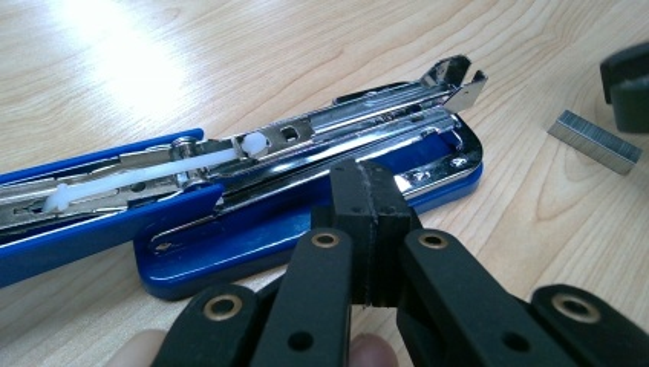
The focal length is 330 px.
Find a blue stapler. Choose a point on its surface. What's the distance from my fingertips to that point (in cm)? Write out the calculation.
Where the fingertips would meet: pixel (352, 205), depth ≈ 11.4 cm
Blue stapler: pixel (208, 201), depth ≈ 9.4 cm
Ahead = object depth − fingertip depth = 9.4 − 11.4 = -2.0 cm
Right of the fingertips ≈ -4.2 cm
Down from the fingertips ≈ -0.3 cm
Total distance = √(ahead² + right² + down²) = √((-2.0)² + (-4.2)² + (-0.3)²) = 4.7 cm
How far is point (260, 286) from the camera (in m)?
0.108
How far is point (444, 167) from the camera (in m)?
0.125
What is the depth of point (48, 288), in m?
0.104
